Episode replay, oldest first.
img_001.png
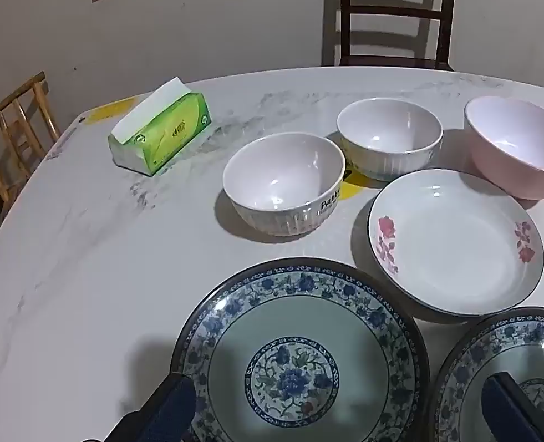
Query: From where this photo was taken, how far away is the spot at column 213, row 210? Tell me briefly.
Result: 0.386 m or so.
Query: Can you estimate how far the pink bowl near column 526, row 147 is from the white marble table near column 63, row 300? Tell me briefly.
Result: Best guess: 0.599 m.
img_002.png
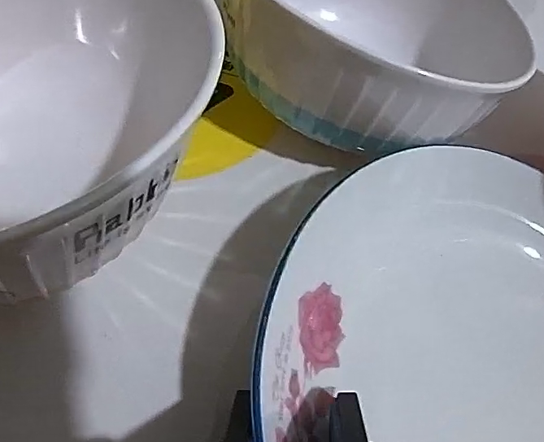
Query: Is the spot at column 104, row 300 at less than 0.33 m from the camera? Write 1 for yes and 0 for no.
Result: 1
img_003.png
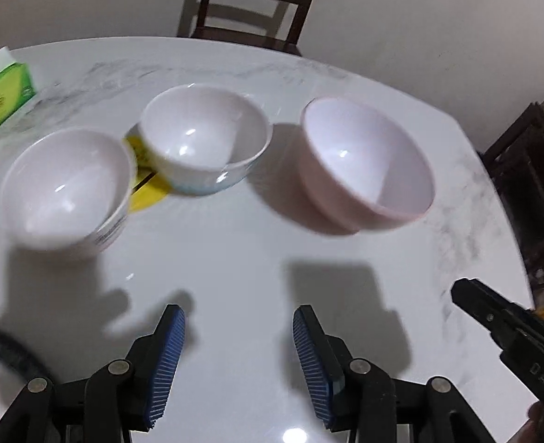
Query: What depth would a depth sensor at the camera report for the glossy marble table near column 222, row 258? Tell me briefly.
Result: Depth: 0.240 m.
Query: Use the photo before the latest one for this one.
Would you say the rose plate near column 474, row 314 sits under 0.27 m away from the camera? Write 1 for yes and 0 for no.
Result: 1
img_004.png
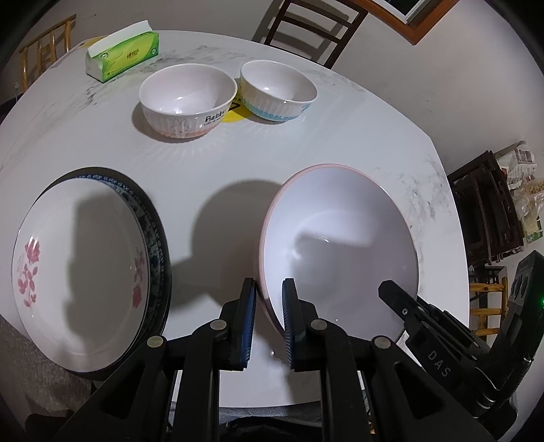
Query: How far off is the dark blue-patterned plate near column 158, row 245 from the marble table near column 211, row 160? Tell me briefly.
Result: About 0.122 m, straight-line.
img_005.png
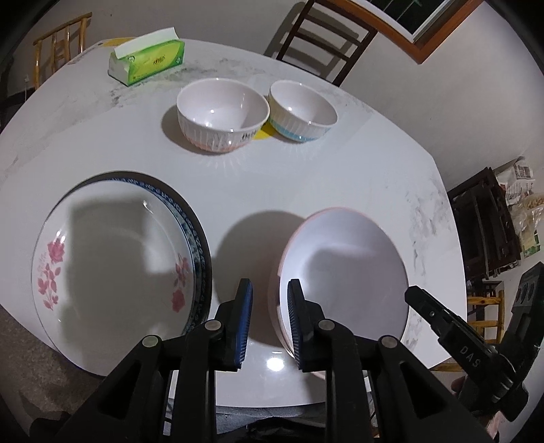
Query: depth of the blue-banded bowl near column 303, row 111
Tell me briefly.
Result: Roughly 0.323 m from the viewpoint.
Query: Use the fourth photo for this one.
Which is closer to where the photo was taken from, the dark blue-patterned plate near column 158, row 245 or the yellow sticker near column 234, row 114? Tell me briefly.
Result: Should be the dark blue-patterned plate.
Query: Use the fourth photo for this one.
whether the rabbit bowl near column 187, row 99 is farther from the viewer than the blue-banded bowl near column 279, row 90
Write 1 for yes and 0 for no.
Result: 0
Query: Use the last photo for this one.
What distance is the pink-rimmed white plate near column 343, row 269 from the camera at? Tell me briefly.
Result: About 0.209 m.
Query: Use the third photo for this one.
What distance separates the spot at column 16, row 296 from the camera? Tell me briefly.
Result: Close to 0.162 m.
